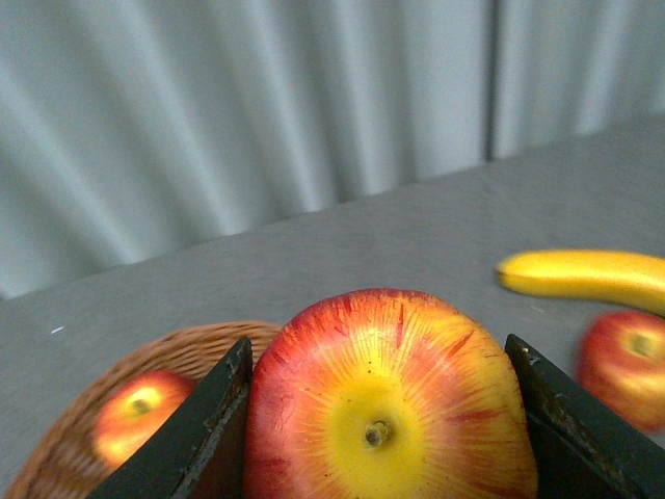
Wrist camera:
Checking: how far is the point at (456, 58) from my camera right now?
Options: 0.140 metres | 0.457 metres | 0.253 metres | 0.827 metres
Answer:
0.457 metres
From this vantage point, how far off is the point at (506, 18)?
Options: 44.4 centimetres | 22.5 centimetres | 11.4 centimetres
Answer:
44.4 centimetres
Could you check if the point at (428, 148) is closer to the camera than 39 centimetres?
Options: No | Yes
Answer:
No
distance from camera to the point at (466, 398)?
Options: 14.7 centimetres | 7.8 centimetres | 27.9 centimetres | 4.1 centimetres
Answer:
7.8 centimetres
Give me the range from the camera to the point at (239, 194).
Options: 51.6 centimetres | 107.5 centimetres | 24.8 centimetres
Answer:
51.6 centimetres
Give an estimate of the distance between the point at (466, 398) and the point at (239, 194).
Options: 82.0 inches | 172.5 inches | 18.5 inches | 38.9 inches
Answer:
18.5 inches
